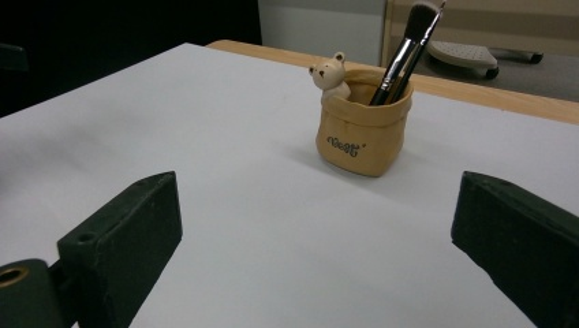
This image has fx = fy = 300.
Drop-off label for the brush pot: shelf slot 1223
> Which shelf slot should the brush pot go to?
The brush pot should go to shelf slot 1223.
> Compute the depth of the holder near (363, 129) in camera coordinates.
Depth: 24.6 cm.
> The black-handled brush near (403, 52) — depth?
Estimated at 25.5 cm.
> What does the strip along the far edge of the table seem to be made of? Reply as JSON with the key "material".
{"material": "wood"}
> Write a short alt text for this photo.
A tan pot with a small bear figure on its rim holds brushes on a white table, with dark gripper jaws on either side.
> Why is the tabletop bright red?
The tabletop isn't red; it is white.
